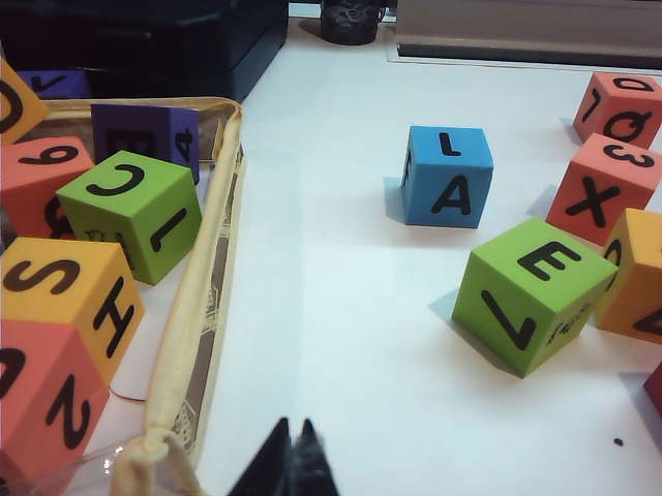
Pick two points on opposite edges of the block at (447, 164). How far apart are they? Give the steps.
True size ≈ 6.9 cm
Edges: (444, 226), (450, 127)
Size in pixels = √((450 − 444)² + (226 − 127)²) = 99 px
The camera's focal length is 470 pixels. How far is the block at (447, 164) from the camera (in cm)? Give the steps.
Distance = focal length × true size ÷ size in pixels = 470 × 6.9 ÷ 99 = 32.8 cm
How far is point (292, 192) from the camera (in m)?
0.351
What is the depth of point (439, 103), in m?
0.479
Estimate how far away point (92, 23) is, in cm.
36.5
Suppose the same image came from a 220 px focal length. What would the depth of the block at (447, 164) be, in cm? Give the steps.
Distance = focal length × true size ÷ size in pixels = 220 × 6.9 ÷ 99 = 15.3 cm
